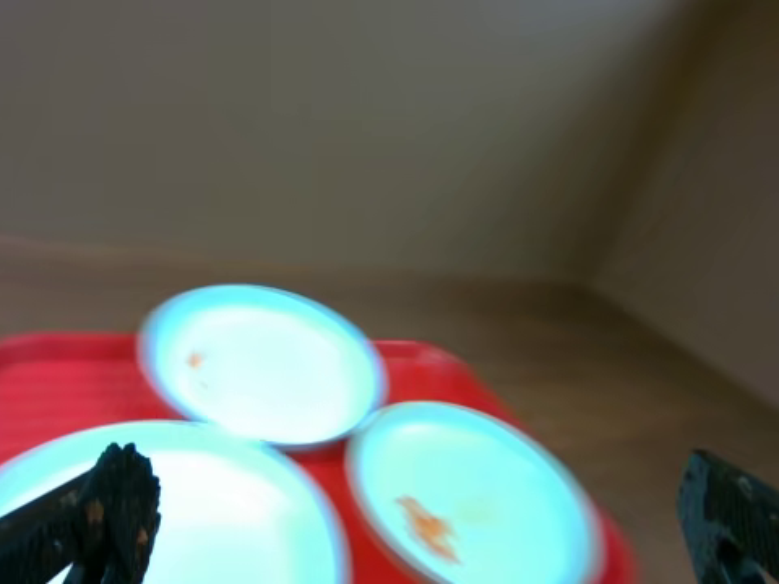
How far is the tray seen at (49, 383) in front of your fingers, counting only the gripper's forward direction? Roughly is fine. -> Still 22 cm.
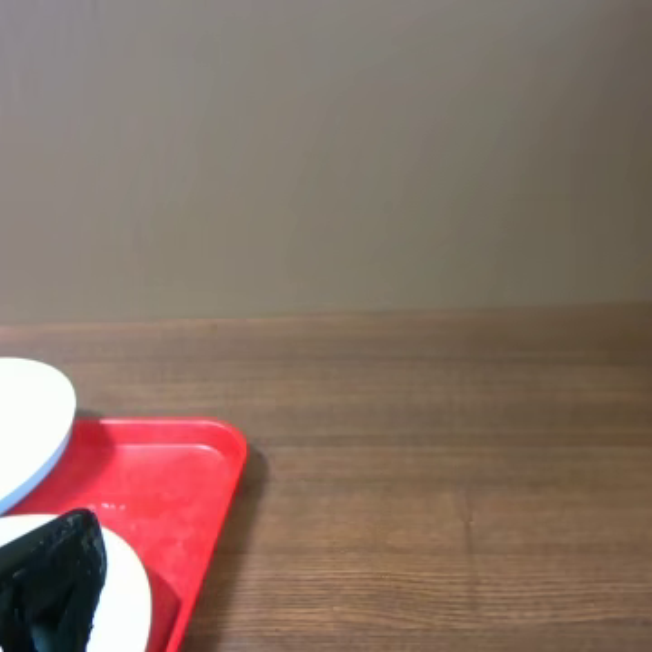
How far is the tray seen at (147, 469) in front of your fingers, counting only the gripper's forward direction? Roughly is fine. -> Still 25 cm.
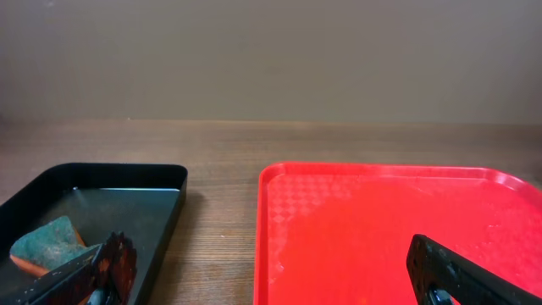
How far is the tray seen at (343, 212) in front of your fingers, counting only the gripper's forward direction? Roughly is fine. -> Still 22 cm.
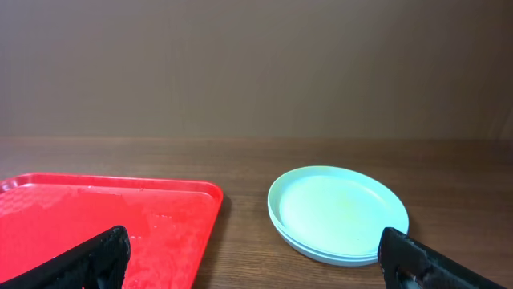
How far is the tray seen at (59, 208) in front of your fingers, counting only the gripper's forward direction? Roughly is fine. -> Still 25 cm.
